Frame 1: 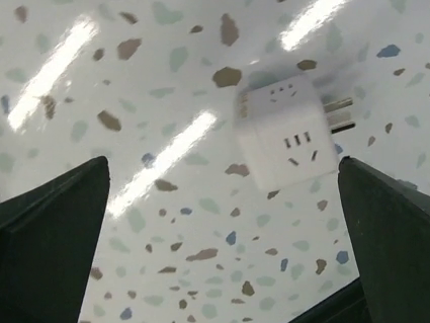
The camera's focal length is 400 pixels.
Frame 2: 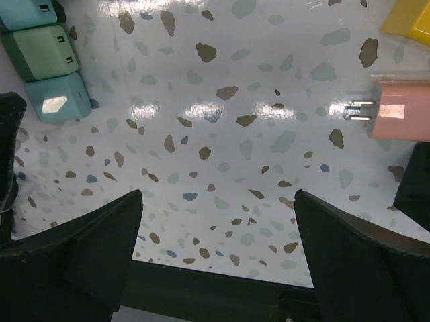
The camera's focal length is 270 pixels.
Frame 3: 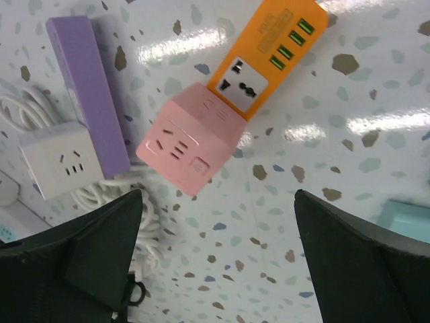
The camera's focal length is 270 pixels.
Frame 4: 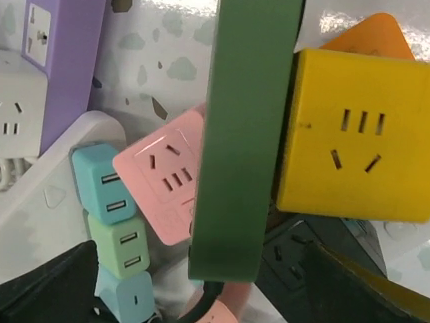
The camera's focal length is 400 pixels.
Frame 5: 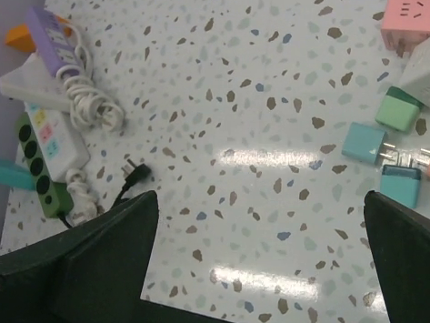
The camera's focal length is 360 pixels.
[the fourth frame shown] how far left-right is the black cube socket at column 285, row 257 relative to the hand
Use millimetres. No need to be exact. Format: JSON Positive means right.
{"right_mm": 44}
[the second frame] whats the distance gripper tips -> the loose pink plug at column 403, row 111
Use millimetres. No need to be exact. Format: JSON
{"value_mm": 146}
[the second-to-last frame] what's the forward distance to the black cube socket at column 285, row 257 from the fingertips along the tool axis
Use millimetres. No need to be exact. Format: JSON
{"value_mm": 27}
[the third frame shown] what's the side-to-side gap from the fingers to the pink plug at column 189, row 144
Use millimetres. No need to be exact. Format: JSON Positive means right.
{"right_mm": -20}
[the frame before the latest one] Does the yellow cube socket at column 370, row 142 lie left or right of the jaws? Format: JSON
{"value": "right"}
